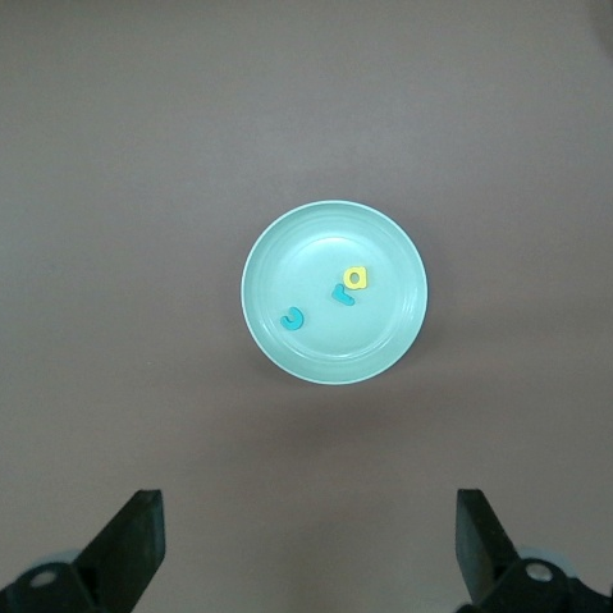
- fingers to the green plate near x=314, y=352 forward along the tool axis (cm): 38.8
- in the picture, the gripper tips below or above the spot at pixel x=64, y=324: below
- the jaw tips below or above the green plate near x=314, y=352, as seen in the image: below
